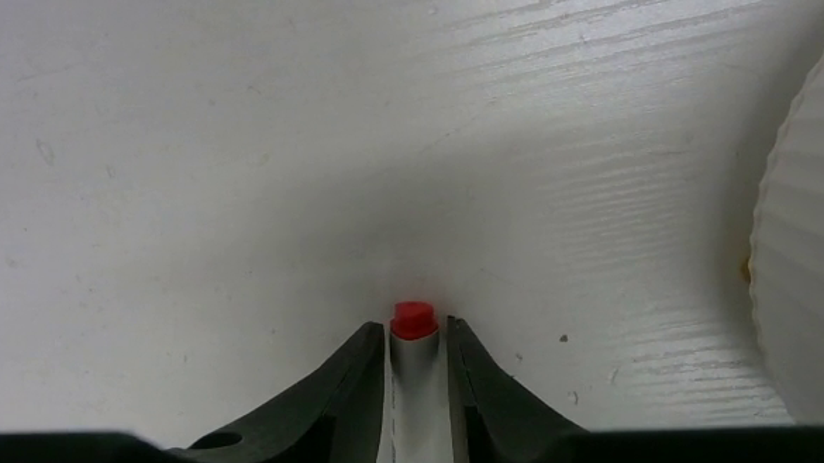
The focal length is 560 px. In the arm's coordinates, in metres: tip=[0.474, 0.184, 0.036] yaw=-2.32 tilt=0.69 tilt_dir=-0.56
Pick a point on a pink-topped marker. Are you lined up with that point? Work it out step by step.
Pink-topped marker: at (412, 339)
Going straight down, the gripper lands at: (415, 332)
Offset right in the image ≈ -0.001 m
Offset up in the image ≈ -0.002 m
Image right, in the arm's axes = (cos(yaw), sin(yaw)) = (cos(-2.32), sin(-2.32)) = (-0.681, -0.732)
Image up, in the arm's axes = (-sin(yaw), cos(yaw)) = (0.732, -0.681)
Move = offset right * image right + offset up * image up = -0.001 * (-0.681, -0.732) + (-0.002) * (0.732, -0.681) = (-0.001, 0.002) m
Target = tip + move = (0.474, 0.184) + (-0.001, 0.002) = (0.473, 0.186) m
Distance to move = sqrt((-0.001)^2 + 0.002^2) = 0.002 m
Lined up (within 0.02 m)? 0.002 < 0.02, so yes
